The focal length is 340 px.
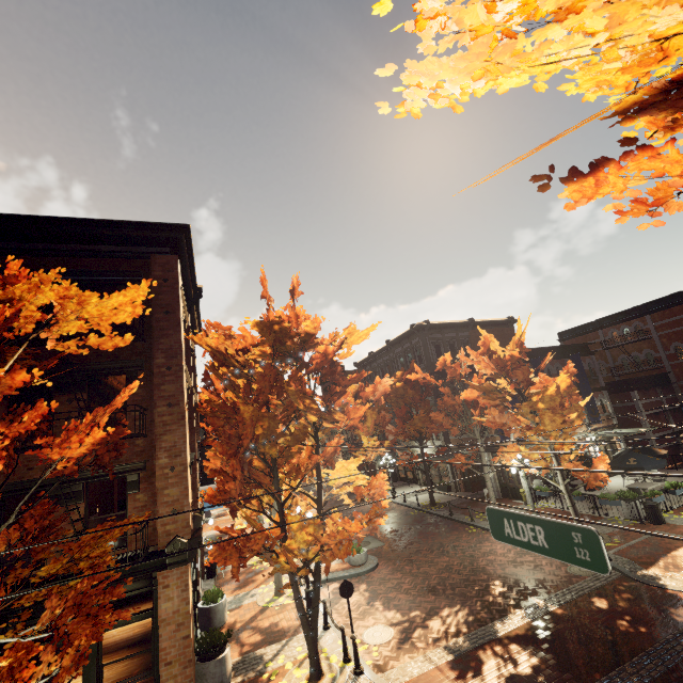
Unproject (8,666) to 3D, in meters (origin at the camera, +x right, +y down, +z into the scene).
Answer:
(-5.69, 5.55, 5.83)

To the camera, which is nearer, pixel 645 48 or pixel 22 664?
pixel 645 48

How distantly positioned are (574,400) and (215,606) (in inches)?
688

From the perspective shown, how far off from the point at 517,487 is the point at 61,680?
23985 mm

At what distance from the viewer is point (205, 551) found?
899 inches

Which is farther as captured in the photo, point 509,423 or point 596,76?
point 509,423

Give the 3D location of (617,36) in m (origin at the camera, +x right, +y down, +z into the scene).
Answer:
(1.75, -1.93, 2.16)

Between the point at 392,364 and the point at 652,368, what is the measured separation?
73.3ft

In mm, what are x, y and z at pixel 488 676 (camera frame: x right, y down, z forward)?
(3679, 8389, 8562)

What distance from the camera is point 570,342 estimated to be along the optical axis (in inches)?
1394

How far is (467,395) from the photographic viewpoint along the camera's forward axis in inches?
681

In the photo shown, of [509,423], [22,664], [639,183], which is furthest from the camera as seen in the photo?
[509,423]

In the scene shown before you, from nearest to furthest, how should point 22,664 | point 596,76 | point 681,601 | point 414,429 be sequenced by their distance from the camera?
point 596,76, point 22,664, point 681,601, point 414,429

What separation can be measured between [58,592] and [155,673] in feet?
15.8

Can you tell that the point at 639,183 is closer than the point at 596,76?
No

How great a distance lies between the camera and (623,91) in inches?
104

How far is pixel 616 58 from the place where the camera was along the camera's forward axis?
233cm

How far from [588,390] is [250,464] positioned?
83.3 ft

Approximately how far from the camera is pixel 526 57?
2.42m

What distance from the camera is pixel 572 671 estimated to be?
8.27 m

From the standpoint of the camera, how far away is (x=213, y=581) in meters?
17.4

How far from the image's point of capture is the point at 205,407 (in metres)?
20.9

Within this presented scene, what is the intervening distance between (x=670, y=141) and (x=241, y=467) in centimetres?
948
